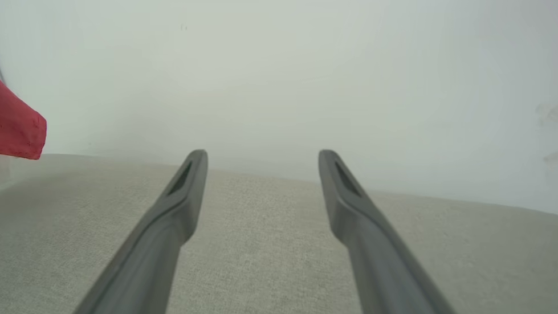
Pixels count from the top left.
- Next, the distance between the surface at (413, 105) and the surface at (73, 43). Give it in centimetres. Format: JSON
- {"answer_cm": 82.5}
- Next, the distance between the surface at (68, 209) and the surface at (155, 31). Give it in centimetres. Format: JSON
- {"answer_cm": 42.4}
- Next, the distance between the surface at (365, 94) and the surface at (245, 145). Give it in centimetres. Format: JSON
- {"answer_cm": 29.6}
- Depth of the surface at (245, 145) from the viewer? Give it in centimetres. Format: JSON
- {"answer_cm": 67.8}
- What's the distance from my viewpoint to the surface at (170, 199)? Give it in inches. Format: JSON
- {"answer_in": 3.2}
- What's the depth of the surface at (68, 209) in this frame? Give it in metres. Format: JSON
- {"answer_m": 0.388}
